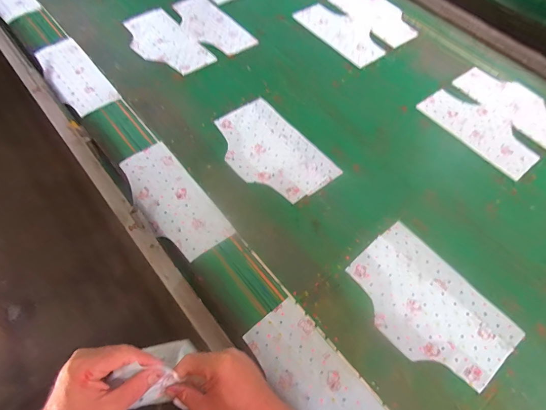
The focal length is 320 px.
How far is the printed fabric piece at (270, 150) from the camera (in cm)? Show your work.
Opposite edges: (225, 114), (312, 193)
Real size ≈ 30.2 cm
Size in the image = √((312 - 225)² + (193 - 114)²) = 118 px
Depth = focal length × real size / size in the image = 320 × 30.2 / 118 = 81.9 cm
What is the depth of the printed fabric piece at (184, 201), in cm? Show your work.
Opposite edges: (133, 154), (210, 249)
Real size ≈ 28.8 cm
Size in the image = √((210 - 133)² + (249 - 154)²) = 122 px
Depth = focal length × real size / size in the image = 320 × 28.8 / 122 = 75.5 cm
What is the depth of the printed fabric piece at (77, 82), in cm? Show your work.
Opposite edges: (47, 46), (99, 107)
Real size ≈ 23.3 cm
Size in the image = √((99 - 47)² + (107 - 46)²) = 80 px
Depth = focal length × real size / size in the image = 320 × 23.3 / 80 = 93.2 cm
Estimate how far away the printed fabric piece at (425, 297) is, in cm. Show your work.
Opposite edges: (361, 253), (496, 373)
Real size ≈ 36.7 cm
Size in the image = √((496 - 361)² + (373 - 253)²) = 181 px
Depth = focal length × real size / size in the image = 320 × 36.7 / 181 = 64.9 cm
